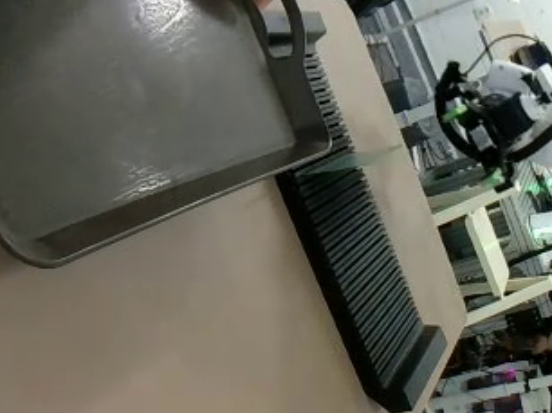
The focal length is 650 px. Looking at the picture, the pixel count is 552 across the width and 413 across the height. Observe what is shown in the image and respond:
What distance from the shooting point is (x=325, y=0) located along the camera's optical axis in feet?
3.222

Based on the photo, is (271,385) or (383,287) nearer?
(271,385)

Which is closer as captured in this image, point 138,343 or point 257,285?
point 138,343

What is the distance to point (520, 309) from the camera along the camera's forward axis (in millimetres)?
2724

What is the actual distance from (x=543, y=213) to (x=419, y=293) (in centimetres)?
182.3

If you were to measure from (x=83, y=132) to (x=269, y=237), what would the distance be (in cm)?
28.7

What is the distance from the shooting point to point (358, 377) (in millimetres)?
722

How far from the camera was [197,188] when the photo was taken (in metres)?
0.495

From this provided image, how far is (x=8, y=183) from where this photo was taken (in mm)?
359

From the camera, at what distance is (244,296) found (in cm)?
60.2

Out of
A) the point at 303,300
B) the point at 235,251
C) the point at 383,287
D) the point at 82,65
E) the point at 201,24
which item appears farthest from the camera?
the point at 383,287

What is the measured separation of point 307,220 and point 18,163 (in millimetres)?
393

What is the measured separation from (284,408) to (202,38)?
34.4 cm

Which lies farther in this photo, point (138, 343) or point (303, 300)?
point (303, 300)

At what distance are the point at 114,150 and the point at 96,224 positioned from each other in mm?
58

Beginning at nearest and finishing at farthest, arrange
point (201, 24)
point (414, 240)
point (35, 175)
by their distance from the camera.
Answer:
point (35, 175), point (201, 24), point (414, 240)

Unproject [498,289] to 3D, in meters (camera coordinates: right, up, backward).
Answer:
(0.767, -0.282, -2.156)

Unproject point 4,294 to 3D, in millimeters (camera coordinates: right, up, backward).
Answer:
(-175, -53, -394)

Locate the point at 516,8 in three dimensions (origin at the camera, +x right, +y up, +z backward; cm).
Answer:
(137.8, 119.1, -354.6)

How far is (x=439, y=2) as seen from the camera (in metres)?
3.715

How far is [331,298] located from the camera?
71.9 centimetres

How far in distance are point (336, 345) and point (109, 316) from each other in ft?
1.047

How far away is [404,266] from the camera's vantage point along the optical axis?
0.915m
